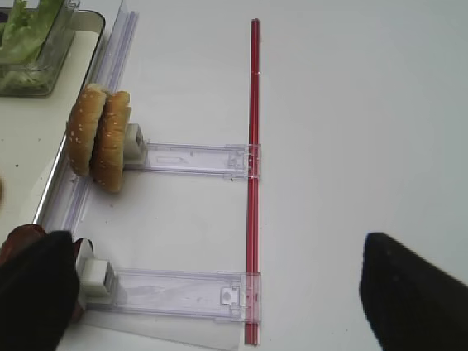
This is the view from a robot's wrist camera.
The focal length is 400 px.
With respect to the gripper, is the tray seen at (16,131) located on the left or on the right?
Left.
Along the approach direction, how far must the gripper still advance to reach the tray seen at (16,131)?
0.305 metres.
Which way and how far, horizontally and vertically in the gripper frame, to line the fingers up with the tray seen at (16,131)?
0.211 metres left, then 0.063 metres down.
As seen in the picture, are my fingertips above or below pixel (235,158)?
Below.
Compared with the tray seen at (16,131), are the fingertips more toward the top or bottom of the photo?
Bottom.
